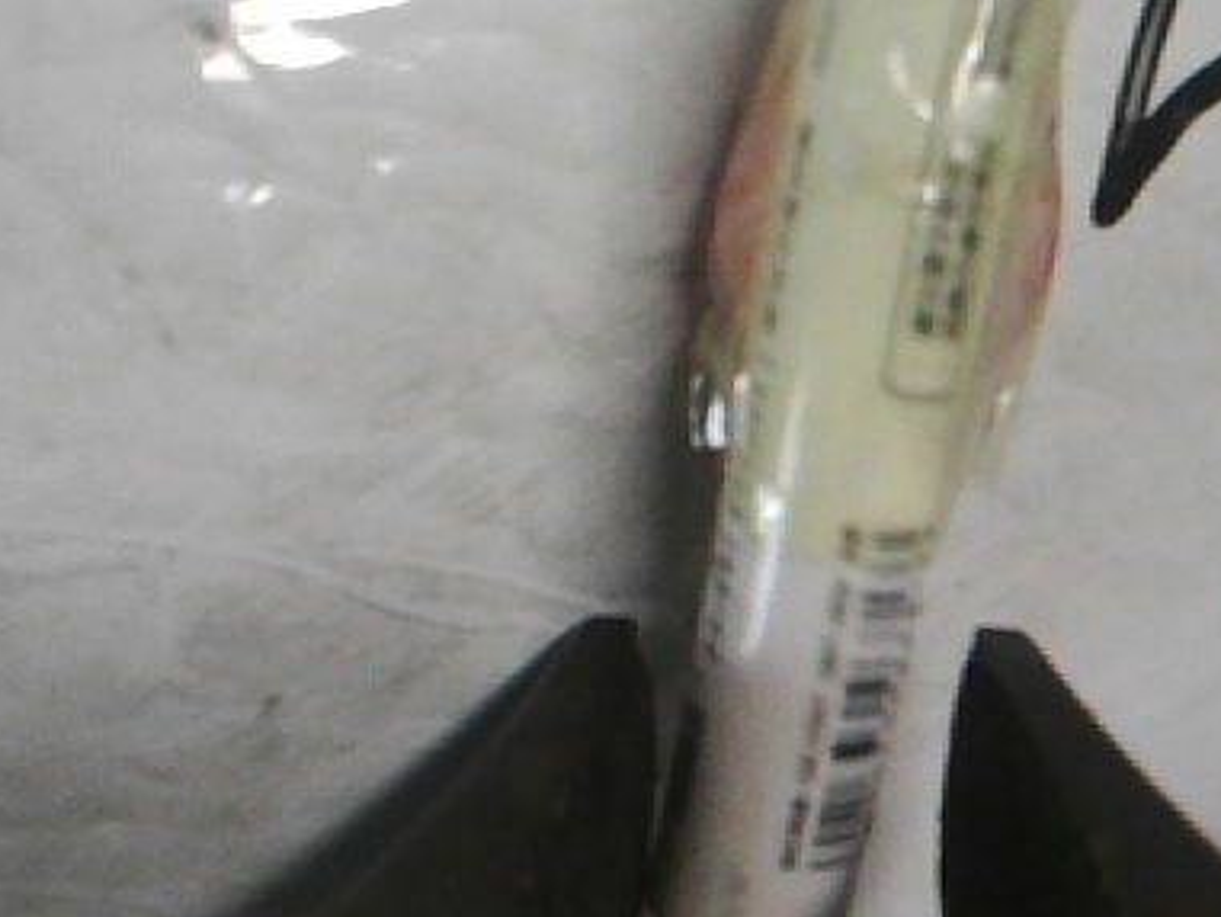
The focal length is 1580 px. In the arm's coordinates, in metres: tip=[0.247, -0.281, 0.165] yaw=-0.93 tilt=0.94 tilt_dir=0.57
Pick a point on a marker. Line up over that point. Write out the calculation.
Marker: at (889, 360)
Going straight down, the gripper lands at: (791, 741)
Offset right in the image ≈ 0.003 m
Offset up in the image ≈ 0.017 m
Image right, in the arm's axes = (cos(yaw), sin(yaw)) = (cos(-0.93), sin(-0.93)) = (0.598, -0.802)
Image up, in the arm's axes = (-sin(yaw), cos(yaw)) = (0.802, 0.598)
Move = offset right × image right + offset up × image up = 0.003 × (0.598, -0.802) + 0.017 × (0.802, 0.598) = (0.015, 0.008) m
New position = tip + move = (0.247, -0.281) + (0.015, 0.008) = (0.262, -0.273) m
Length of the move = √(0.015² + 0.008²) = 0.017 m
Already lined up (within 0.02 m)? 0.017 < 0.02, so yes
